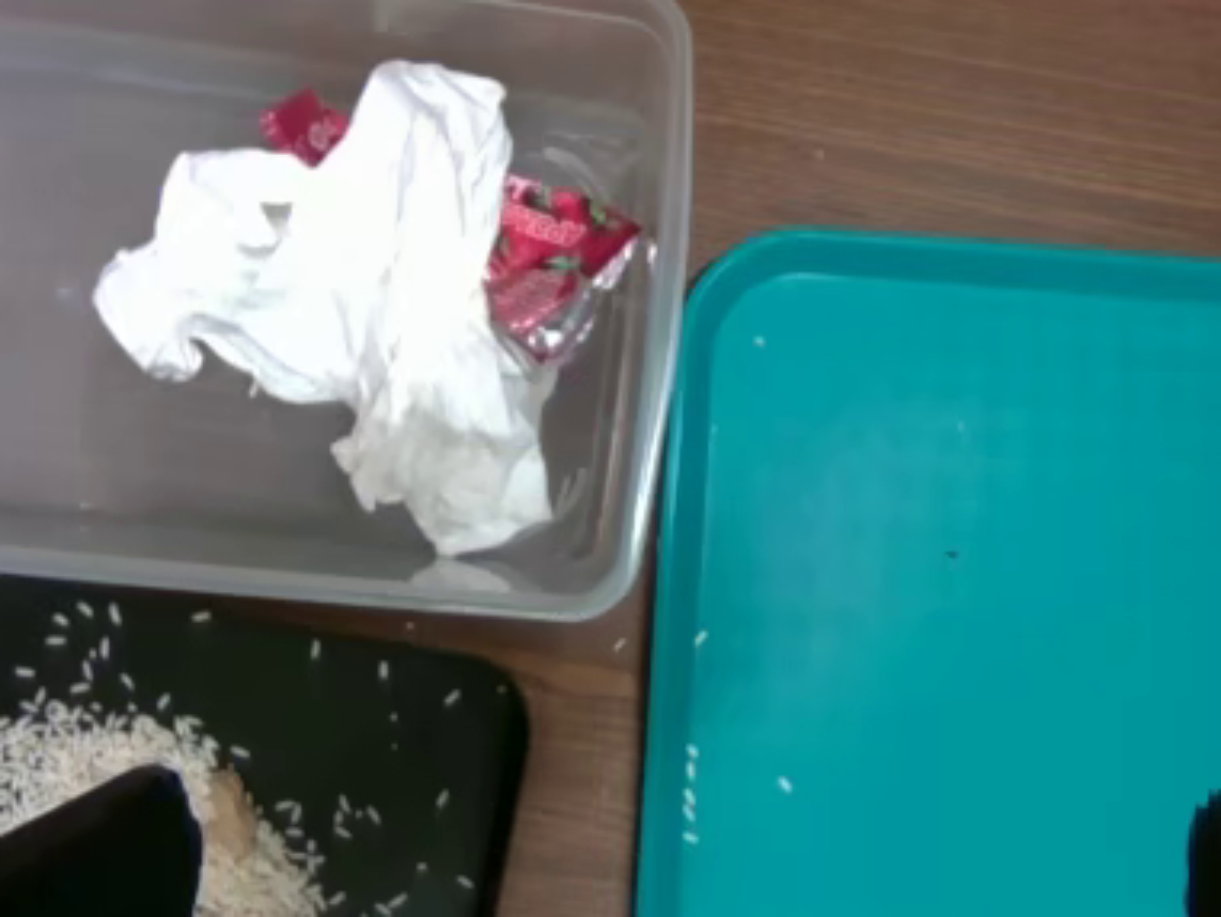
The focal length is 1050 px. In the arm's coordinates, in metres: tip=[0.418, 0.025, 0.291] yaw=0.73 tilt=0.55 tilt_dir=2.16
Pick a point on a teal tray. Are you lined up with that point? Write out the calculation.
Teal tray: at (1055, 530)
Where the gripper would land: (623, 614)
Error right in the image ≈ 0.165 m
Error up in the image ≈ 0.033 m
Image right, in the arm's axes = (cos(yaw), sin(yaw)) = (cos(0.73), sin(0.73)) = (0.745, 0.667)
Image up, in the arm's axes = (-sin(yaw), cos(yaw)) = (-0.667, 0.745)
Move = error right × image right + error up × image up = 0.165 × (0.745, 0.667) + 0.033 × (-0.667, 0.745) = (0.101, 0.135) m
New position = tip + move = (0.418, 0.025) + (0.101, 0.135) = (0.519, 0.160) m
Length of the move = √(0.101² + 0.135²) = 0.169 m
Lined up (within 0.02 m)? 0.169 ≥ 0.02, so no
